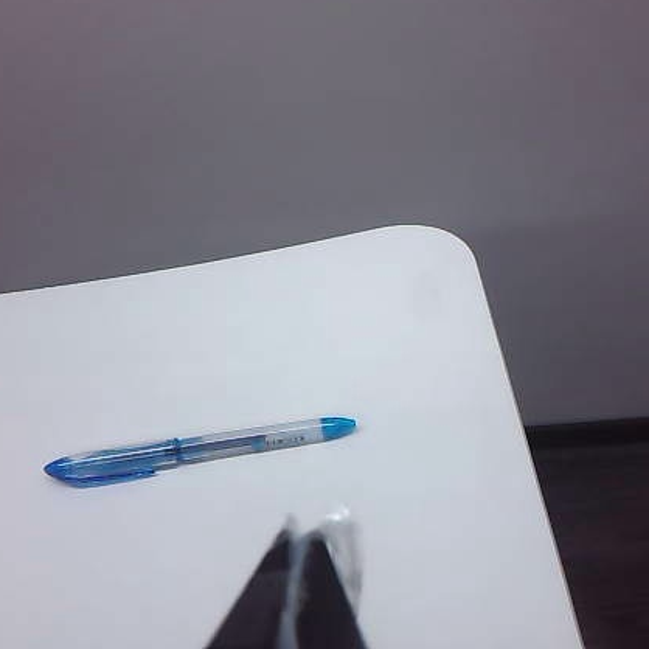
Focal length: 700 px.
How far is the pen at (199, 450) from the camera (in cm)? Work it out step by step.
Physical span ~ 15.3 cm
Endpoints: (51, 476), (354, 424)
Span in pixels = sqrt((354 - 51)**2 + (476 - 424)**2) = 307 px
Depth = focal length * physical span / span in pixels = 700 * 15.3 / 307 = 34.9 cm
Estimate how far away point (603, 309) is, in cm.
94.4
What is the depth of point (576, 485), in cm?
114.9
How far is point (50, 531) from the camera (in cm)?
33.1
